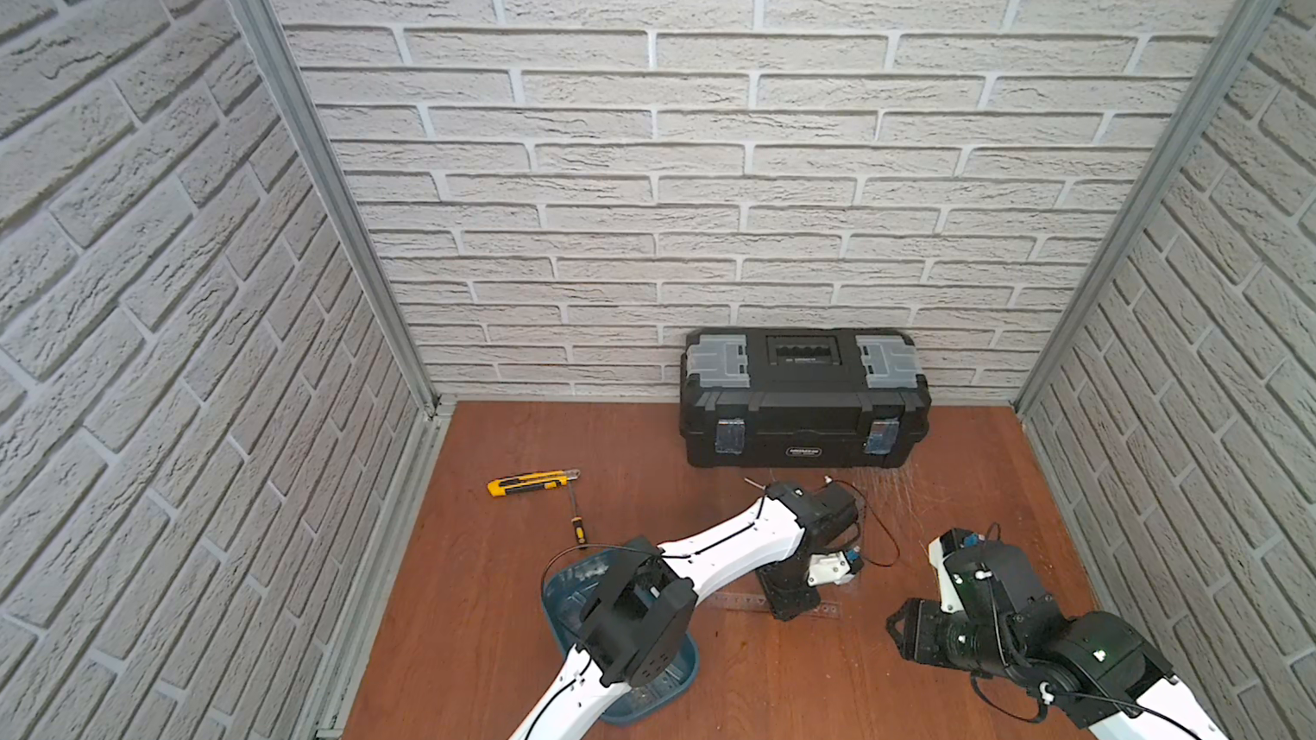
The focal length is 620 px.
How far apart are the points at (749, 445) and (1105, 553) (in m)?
0.611
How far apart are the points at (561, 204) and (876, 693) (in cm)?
85.9
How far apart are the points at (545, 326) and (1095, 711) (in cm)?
98.4
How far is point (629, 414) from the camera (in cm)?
122.3
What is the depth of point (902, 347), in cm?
107.4
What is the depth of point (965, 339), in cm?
115.6
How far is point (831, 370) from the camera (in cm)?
104.0
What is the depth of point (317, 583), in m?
0.921
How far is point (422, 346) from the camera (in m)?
1.174
